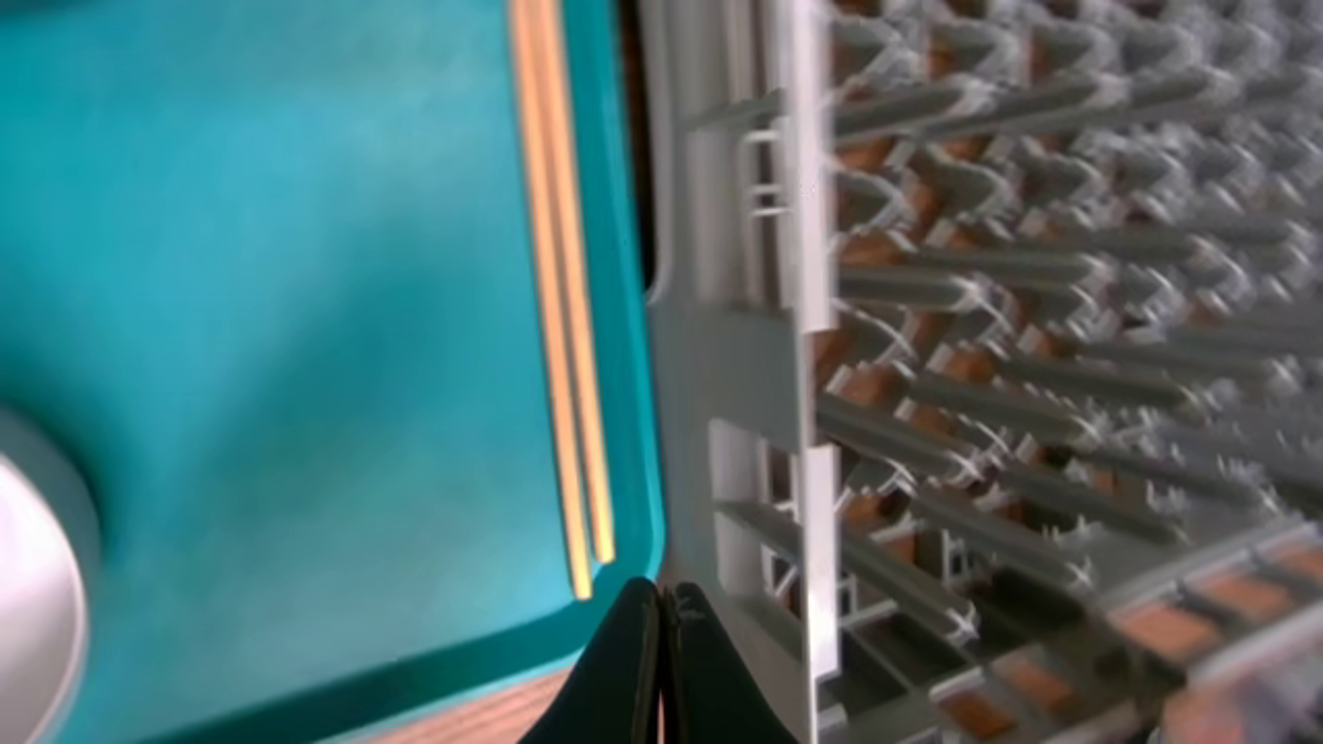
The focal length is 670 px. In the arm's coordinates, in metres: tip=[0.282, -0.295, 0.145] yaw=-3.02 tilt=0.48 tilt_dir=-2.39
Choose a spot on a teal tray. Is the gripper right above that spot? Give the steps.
Teal tray: at (273, 339)
Spot straight below the gripper: (490, 397)
Gap right in the image ≈ -0.066 m
Gap up in the image ≈ 0.022 m
Image right, in the arm's axes = (cos(yaw), sin(yaw)) = (cos(-3.02), sin(-3.02)) = (-0.993, -0.121)
Image up, in the arm's axes = (-sin(yaw), cos(yaw)) = (0.121, -0.993)
Move = gap right × image right + gap up × image up = -0.066 × (-0.993, -0.121) + 0.022 × (0.121, -0.993) = (0.068, -0.014) m
Target = tip + move = (0.282, -0.295) + (0.068, -0.014) = (0.350, -0.309) m
Distance to move = √(0.068² + (-0.014)²) = 0.069 m
Lined up (within 0.02 m)? 0.069 ≥ 0.02, so no
